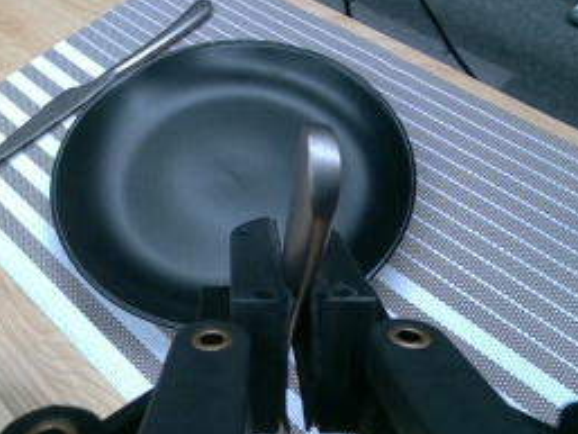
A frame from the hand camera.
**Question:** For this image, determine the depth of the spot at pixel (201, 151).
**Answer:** 31.3 centimeters

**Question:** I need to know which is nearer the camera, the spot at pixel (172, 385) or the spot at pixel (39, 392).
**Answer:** the spot at pixel (172, 385)

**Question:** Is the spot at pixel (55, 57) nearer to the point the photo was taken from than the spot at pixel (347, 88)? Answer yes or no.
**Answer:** no

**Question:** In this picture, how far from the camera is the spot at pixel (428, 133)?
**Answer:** 33.8 centimeters

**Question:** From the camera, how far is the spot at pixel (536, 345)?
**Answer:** 26.4 centimeters

